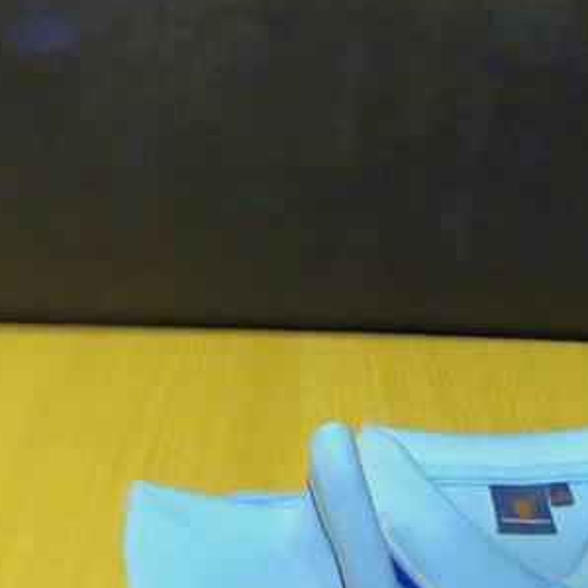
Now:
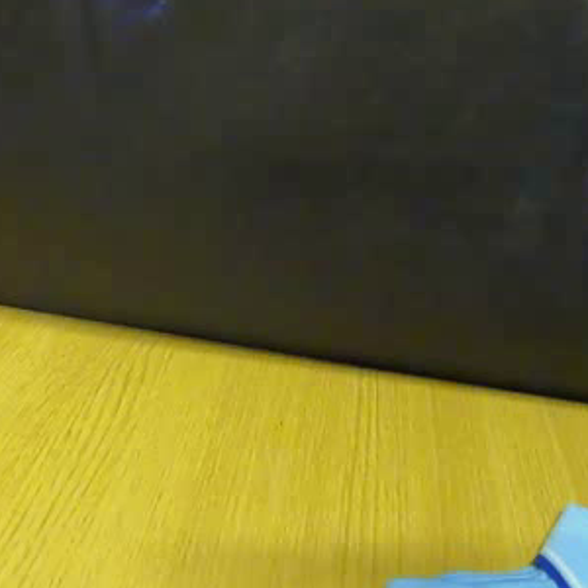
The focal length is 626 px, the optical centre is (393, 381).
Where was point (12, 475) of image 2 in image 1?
out of view
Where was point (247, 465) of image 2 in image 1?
[69, 419]
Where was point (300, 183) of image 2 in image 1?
[84, 171]
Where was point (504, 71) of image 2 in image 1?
[226, 39]
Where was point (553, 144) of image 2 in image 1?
[290, 92]
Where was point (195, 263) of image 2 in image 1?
[22, 255]
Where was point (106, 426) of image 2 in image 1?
out of view
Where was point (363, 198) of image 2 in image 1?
[138, 174]
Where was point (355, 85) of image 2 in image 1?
[106, 79]
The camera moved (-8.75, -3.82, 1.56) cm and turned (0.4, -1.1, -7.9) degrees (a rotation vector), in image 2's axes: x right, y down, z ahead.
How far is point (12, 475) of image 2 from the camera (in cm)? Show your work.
Match in image 1: out of view, so can't triangulate
Estimated depth ≈ 21.5 cm
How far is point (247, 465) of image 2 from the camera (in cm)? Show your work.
Match in image 1: (69, 419)
Lens distortion: too large to triangulate
Estimated depth ≈ 25.3 cm
